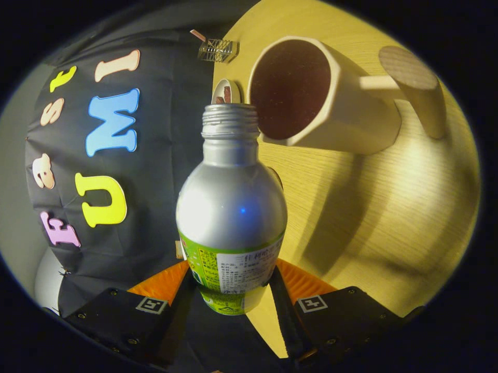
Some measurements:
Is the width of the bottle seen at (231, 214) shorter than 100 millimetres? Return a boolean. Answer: true
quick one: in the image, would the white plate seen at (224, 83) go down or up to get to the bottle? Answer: down
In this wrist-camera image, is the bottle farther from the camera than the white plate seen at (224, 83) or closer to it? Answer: closer
